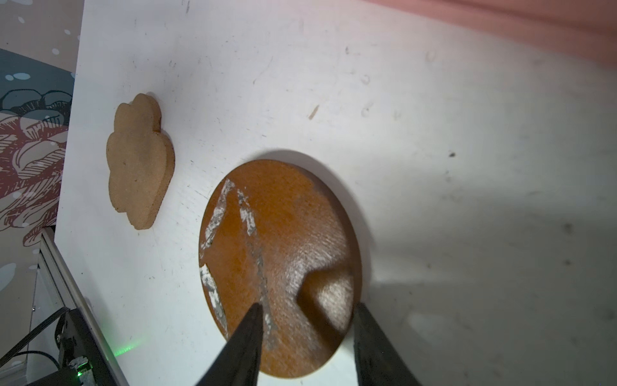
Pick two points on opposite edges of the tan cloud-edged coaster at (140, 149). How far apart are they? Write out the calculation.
Real size: about 12.0 cm
Edges: (136, 95), (145, 228)
Size in the image = sqrt((145 - 136)^2 + (228 - 95)^2) = 133 px
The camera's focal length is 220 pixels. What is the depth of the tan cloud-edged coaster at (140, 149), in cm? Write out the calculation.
Depth = focal length * real size / size in the image = 220 * 12.0 / 133 = 19.8 cm
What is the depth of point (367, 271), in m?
0.100
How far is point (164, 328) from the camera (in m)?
0.189
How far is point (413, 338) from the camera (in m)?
0.089
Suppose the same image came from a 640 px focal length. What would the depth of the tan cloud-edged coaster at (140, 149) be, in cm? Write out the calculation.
Depth = focal length * real size / size in the image = 640 * 12.0 / 133 = 57.7 cm
